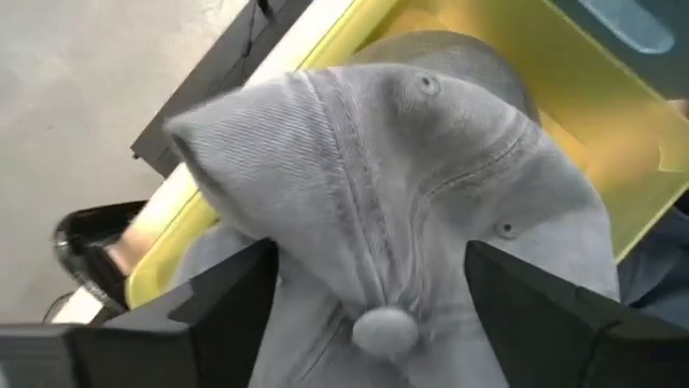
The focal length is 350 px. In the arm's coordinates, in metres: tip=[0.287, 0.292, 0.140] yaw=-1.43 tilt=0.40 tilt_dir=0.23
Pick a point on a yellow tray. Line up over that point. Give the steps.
Yellow tray: at (582, 97)
Where the gripper would land: (379, 257)
Error right in the picture ≈ 0.129 m
Error up in the picture ≈ 0.084 m
Picture right, in the arm's axes = (cos(yaw), sin(yaw)) = (cos(-1.43), sin(-1.43)) = (0.140, -0.990)
Picture up, in the arm's axes = (-sin(yaw), cos(yaw)) = (0.990, 0.140)
Move = error right × picture right + error up × picture up = 0.129 × (0.140, -0.990) + 0.084 × (0.990, 0.140) = (0.101, -0.116) m
Goal = tip + move = (0.287, 0.292) + (0.101, -0.116) = (0.388, 0.176) m
Distance to move = √(0.101² + (-0.116)²) = 0.154 m
Lined up to begin with (within 0.02 m)? 0.154 ≥ 0.02, so no
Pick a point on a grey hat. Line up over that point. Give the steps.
Grey hat: at (409, 216)
Where the gripper would land: (379, 257)
Error right in the picture ≈ 0.010 m
Error up in the picture ≈ 0.013 m
Picture right, in the arm's axes = (cos(yaw), sin(yaw)) = (cos(-1.43), sin(-1.43)) = (0.140, -0.990)
Picture up, in the arm's axes = (-sin(yaw), cos(yaw)) = (0.990, 0.140)
Move = error right × picture right + error up × picture up = 0.010 × (0.140, -0.990) + 0.013 × (0.990, 0.140) = (0.014, -0.008) m
Goal = tip + move = (0.287, 0.292) + (0.014, -0.008) = (0.301, 0.284) m
Distance to move = √(0.014² + (-0.008)²) = 0.016 m
Lined up to begin with (within 0.02 m)? 0.016 < 0.02, so yes
